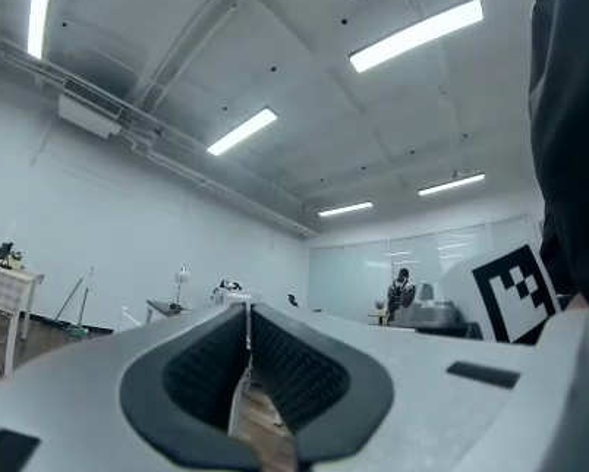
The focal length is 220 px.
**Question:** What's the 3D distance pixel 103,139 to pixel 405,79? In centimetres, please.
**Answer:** 468.0 cm

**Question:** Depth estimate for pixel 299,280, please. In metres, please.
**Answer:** 6.372 m

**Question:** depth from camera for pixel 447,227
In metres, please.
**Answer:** 4.632 m

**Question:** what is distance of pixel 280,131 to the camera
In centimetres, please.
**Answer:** 361.5 cm

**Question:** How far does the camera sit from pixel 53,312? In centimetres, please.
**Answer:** 185.0 cm

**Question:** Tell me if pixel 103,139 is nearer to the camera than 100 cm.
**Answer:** No

